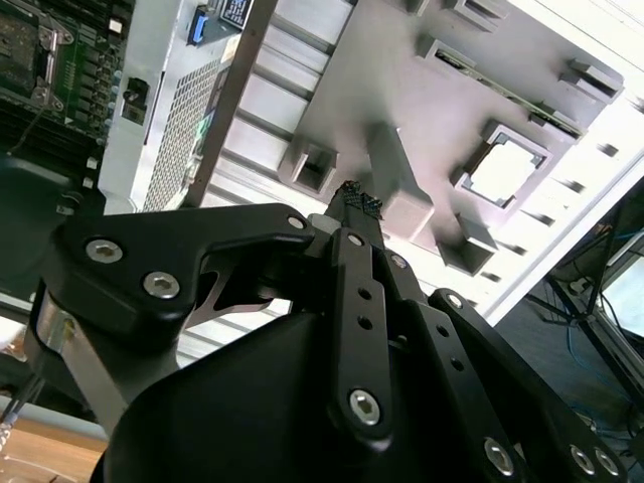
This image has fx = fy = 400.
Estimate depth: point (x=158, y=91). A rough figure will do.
0.17 m

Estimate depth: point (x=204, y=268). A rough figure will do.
0.09 m

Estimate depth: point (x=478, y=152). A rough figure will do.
0.35 m

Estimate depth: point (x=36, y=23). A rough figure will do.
0.29 m

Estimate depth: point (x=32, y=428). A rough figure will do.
0.74 m

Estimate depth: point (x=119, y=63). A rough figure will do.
0.31 m

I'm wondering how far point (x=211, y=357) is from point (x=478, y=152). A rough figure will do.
0.33 m

